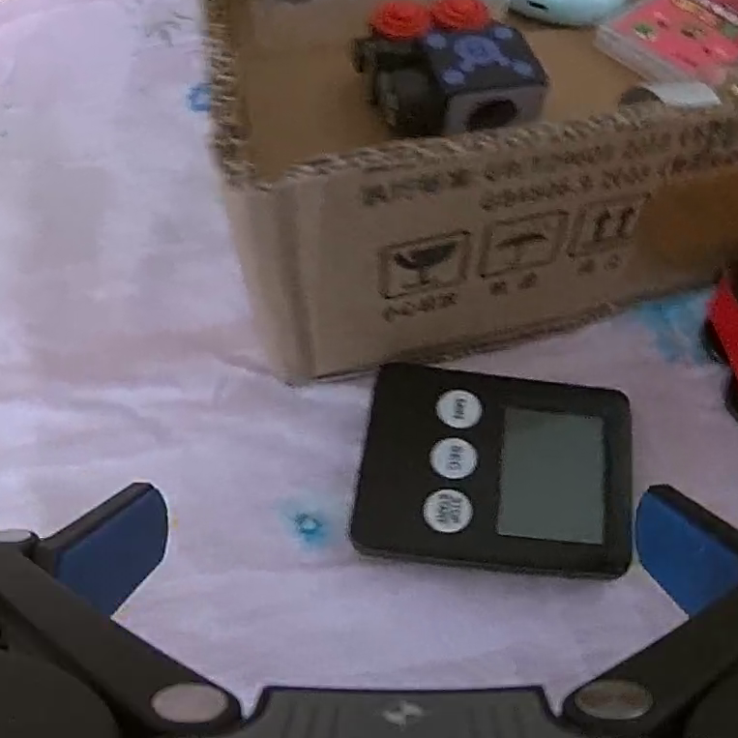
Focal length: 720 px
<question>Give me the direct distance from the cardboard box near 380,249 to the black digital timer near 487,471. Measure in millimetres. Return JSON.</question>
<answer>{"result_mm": 61}</answer>
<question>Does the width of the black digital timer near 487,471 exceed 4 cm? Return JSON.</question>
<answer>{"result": true}</answer>
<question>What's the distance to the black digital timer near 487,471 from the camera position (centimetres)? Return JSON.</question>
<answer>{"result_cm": 17}</answer>
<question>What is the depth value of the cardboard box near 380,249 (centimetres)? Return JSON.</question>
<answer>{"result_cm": 15}</answer>
